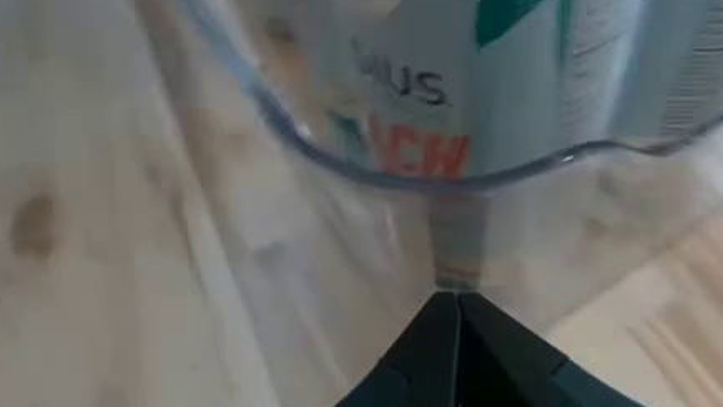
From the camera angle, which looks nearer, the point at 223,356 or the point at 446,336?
the point at 446,336

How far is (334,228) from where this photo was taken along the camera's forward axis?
20.0 cm

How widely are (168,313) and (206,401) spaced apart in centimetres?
3.6

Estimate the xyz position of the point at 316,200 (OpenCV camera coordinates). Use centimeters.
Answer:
(-1.7, -0.1, 20.9)

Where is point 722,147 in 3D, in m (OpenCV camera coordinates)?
(0.135, -0.021, 0.190)

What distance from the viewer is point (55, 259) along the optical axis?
0.703 ft

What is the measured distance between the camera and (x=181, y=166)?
0.758 ft

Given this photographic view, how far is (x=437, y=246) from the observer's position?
188mm

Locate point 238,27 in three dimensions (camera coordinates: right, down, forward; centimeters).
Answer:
(-6.1, -8.8, 28.0)

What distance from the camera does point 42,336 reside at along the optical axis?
196 millimetres

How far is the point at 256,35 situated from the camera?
0.900 feet

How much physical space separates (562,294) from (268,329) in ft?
0.320

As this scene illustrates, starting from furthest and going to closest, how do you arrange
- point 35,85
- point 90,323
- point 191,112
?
point 35,85, point 191,112, point 90,323

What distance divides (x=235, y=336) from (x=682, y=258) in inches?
5.93

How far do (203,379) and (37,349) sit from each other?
6.3 centimetres

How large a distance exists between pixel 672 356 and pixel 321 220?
0.412ft

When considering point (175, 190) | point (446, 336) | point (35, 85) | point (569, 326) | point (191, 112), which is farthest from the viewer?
point (35, 85)

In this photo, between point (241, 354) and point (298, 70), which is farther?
point (298, 70)

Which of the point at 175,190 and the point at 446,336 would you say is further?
the point at 175,190

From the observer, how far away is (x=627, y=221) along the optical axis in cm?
18.0

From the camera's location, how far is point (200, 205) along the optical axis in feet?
0.714

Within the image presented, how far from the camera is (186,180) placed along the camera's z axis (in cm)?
22.6

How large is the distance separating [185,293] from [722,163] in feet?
0.655
